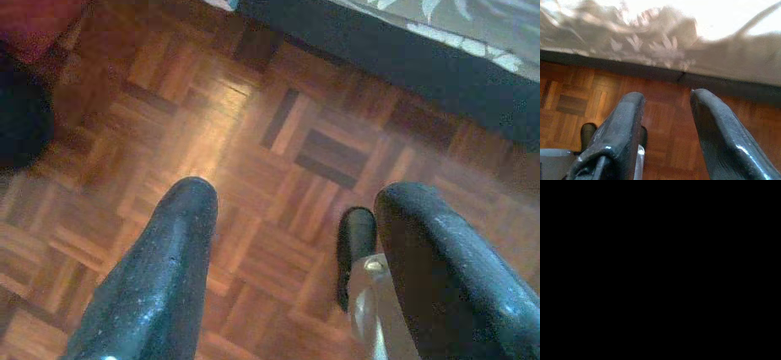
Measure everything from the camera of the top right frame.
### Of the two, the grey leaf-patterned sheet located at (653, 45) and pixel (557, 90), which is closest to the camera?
grey leaf-patterned sheet located at (653, 45)

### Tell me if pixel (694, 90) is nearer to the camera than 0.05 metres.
No.

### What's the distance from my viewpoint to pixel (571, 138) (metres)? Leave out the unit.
0.662

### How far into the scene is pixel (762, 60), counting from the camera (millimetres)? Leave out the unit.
329

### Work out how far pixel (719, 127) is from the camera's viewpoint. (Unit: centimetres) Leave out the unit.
6.2

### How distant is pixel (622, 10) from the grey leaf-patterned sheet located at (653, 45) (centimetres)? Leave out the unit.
9.3

